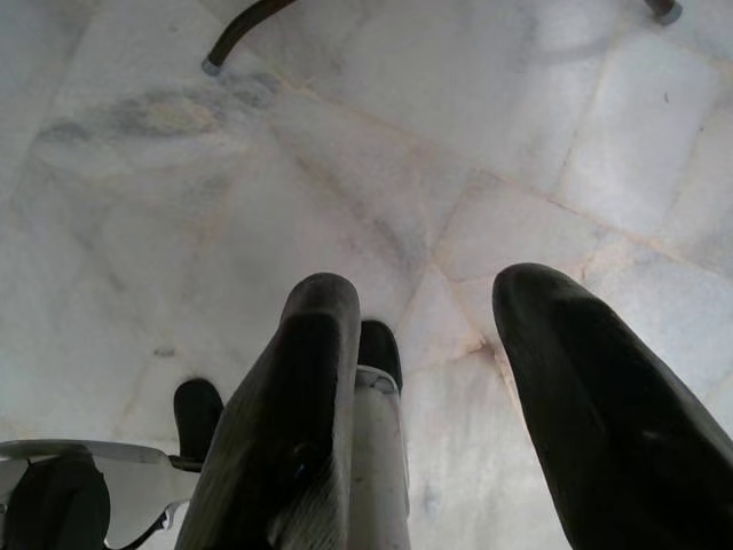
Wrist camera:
> Quick one: depth of point column 712, row 115? Tell me briefly.
Close to 61.1 centimetres.
> Estimate the camera's range to point column 110, row 257. Tell me briefly.
Close to 68.9 centimetres.
> Estimate the camera's range to point column 561, row 191. Tell me briefly.
It's 62.5 centimetres away.
> What's the distance between point column 290, row 123 and point column 475, row 197? Tell me briefly.
28.7 centimetres
> Estimate depth: point column 290, row 123. Tell me briefly.
Point column 290, row 123 sits about 66.9 centimetres away.
> Taking depth into account, what's the distance between point column 712, row 115 and point column 110, row 257? Tell me briefly.
Straight line: 86.9 centimetres.
> Range to point column 38, row 311? Tell me briefly.
The camera is 69.7 centimetres from point column 38, row 311.
> I'd like the distance from the camera to point column 377, row 116. Tell me briefly.
Estimated at 65.7 centimetres.
